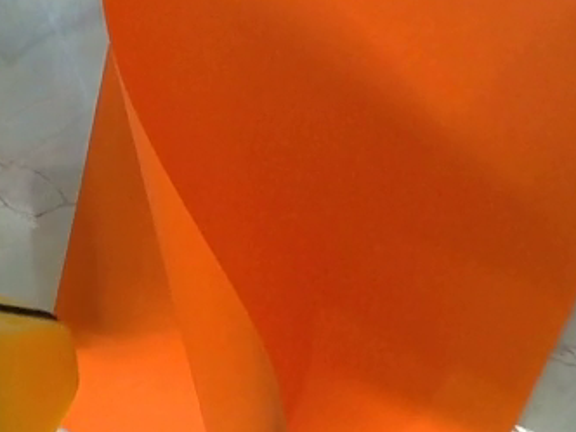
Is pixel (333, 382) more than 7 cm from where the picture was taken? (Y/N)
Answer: Y.
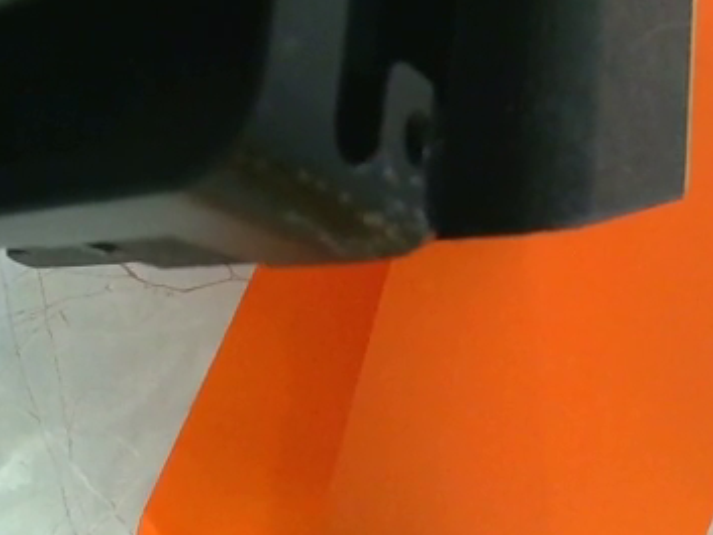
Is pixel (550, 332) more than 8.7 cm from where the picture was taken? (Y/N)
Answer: Y.
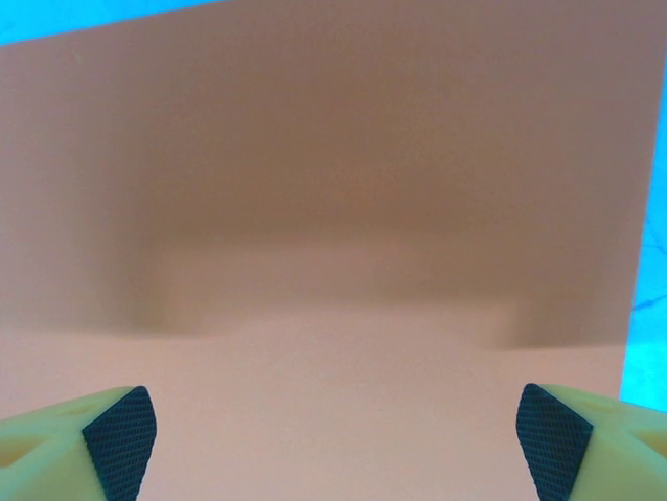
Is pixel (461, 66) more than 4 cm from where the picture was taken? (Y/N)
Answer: Y.
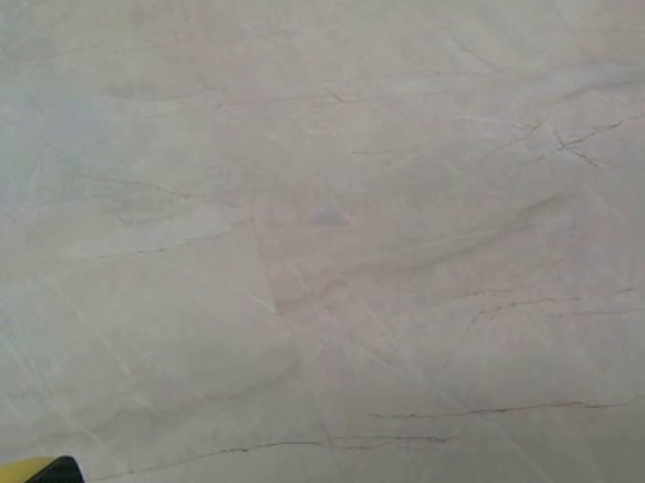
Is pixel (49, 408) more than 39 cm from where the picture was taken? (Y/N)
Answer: N.
